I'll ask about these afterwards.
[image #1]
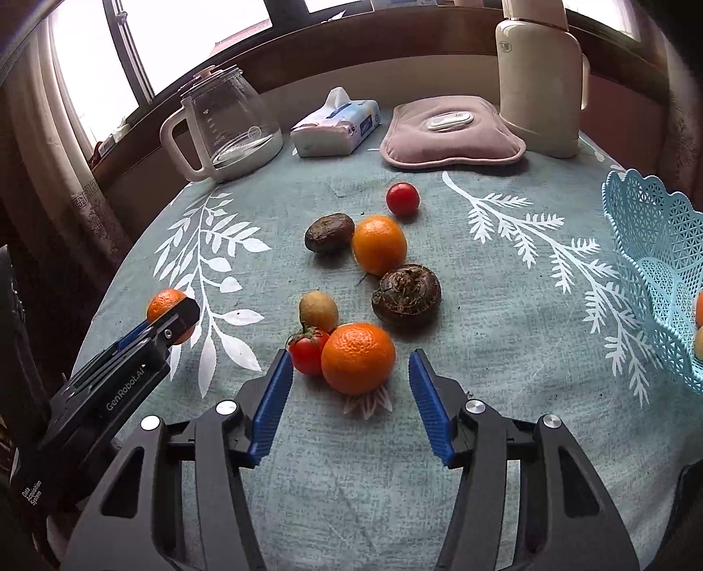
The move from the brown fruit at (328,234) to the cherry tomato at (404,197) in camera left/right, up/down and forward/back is 6 cm right, 4 cm up and 1 cm forward.
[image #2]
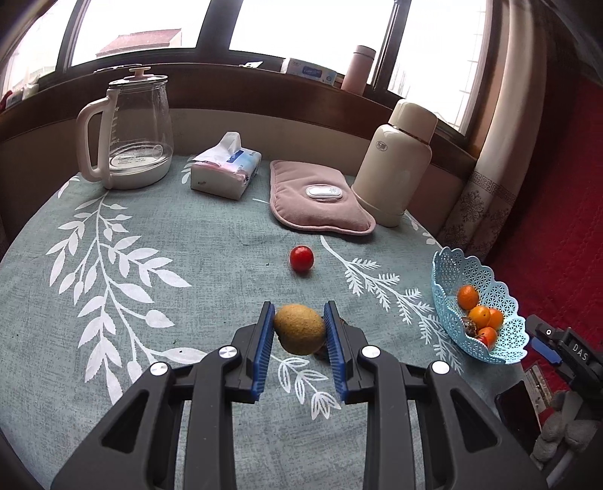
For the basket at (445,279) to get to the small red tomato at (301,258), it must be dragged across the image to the left.
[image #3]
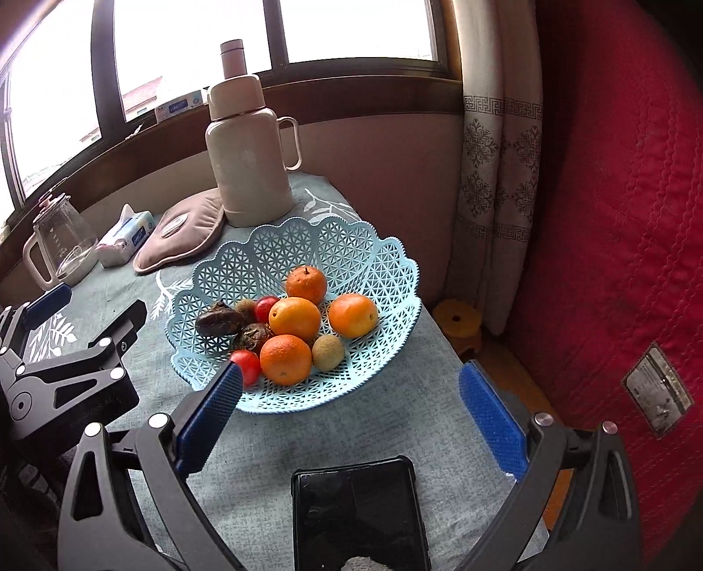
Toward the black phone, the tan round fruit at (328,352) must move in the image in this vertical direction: down.
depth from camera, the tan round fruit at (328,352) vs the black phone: farther
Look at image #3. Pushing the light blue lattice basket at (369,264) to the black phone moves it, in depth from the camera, closer
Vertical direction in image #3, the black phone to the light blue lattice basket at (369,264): up.
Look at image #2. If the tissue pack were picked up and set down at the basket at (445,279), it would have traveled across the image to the right.
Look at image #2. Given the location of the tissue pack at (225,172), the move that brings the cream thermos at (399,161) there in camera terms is 29 cm left, 4 cm down and 3 cm back.
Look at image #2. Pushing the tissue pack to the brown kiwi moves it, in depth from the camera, closer
